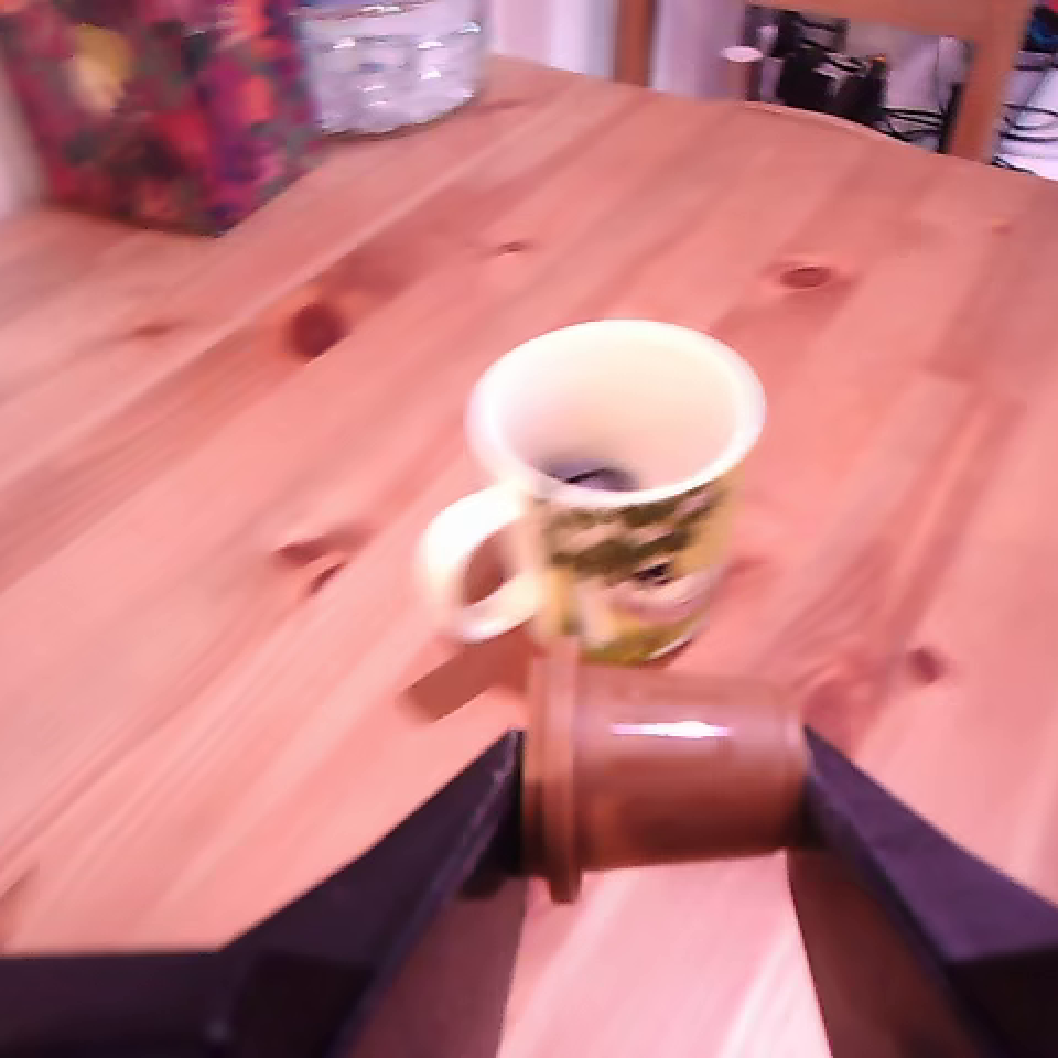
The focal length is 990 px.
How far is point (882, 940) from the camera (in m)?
0.084
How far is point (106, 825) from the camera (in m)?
0.286
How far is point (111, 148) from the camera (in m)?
0.494
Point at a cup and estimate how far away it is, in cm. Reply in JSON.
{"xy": [640, 406], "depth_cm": 33.3}
